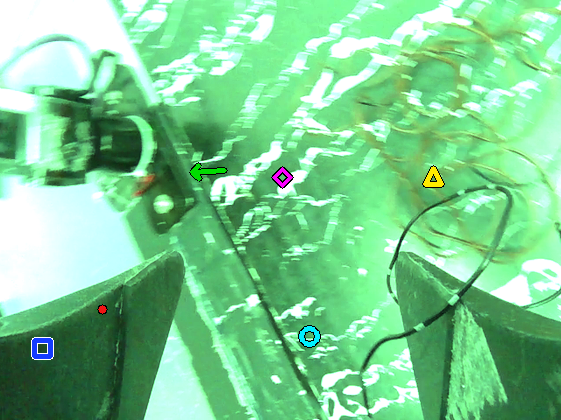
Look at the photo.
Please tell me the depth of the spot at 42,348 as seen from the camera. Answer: 7.2 cm
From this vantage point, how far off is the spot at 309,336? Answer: 32.7 cm
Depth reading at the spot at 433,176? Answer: 26.5 cm
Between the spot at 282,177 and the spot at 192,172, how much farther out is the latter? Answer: 6.4 cm
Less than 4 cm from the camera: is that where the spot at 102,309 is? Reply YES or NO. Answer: NO
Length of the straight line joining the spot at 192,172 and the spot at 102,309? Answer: 31.9 cm
